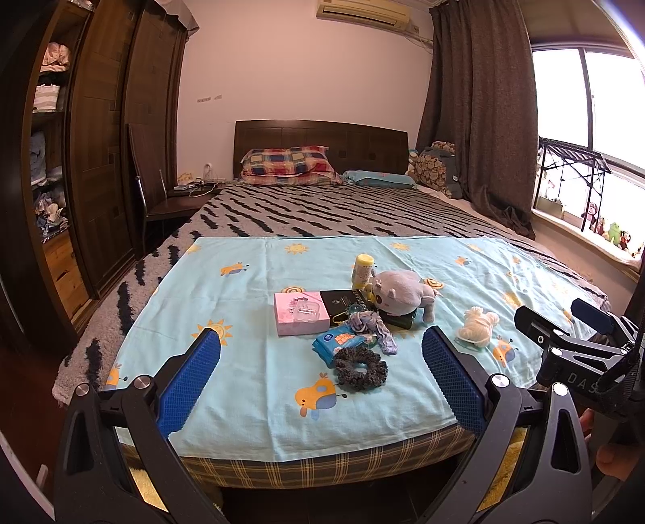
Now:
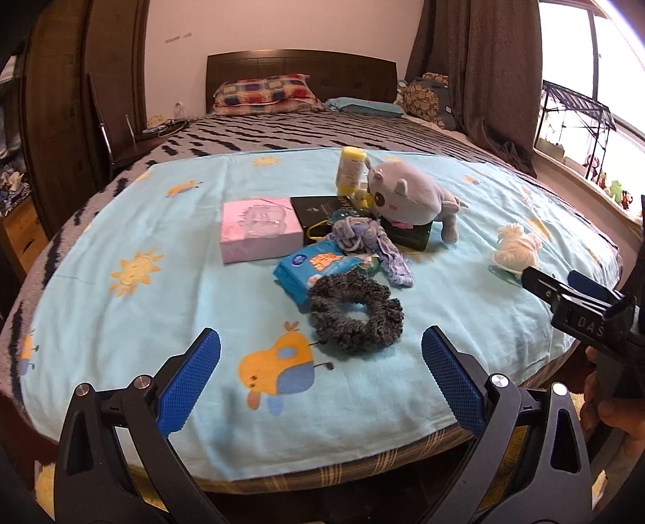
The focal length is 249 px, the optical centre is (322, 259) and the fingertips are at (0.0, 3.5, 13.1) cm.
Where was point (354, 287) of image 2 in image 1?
[360, 354]
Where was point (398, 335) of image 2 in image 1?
[383, 381]
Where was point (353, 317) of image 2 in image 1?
[358, 370]
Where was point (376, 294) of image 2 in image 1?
[372, 358]
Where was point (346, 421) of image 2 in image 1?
[353, 425]
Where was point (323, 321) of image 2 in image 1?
[342, 372]
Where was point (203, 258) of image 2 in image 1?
[264, 332]
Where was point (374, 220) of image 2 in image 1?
[375, 312]
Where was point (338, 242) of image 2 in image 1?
[352, 327]
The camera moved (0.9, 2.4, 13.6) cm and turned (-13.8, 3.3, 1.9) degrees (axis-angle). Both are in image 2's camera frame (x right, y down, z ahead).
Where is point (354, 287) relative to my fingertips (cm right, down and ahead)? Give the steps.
Same point in image 1: (360, 354)
Lens distortion: small
Without the rotation = (360, 354) rotated by (13.8, -3.3, -1.9) degrees = (346, 289)
Parallax in x = 346 - 354 = -8 px, too small to triangulate
Estimated depth: about 17.0 cm
Right of the camera = (x - centre x) * depth / focal length = (354 - 322) * 17.0 / 249 = 2.2 cm
Down from the camera = (y - centre y) * depth / focal length = (287 - 259) * 17.0 / 249 = 1.9 cm
From the fingertips = (right, down, depth) - fingertips = (2.2, 1.9, 17.0) - (0.0, 3.5, 13.1) = (2.2, -1.6, 3.9) cm
Between the fingers? no
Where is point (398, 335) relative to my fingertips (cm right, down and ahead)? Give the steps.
Same point in image 1: (383, 381)
Lens distortion: too large to triangulate
Estimated depth: about 15.1 cm
Right of the camera: about 4.9 cm
Down from the camera: about 4.9 cm
From the fingertips = (right, down, depth) - fingertips = (4.9, 4.9, 15.1) - (0.0, 3.5, 13.1) = (4.9, 1.4, 2.0) cm
Between the fingers? no
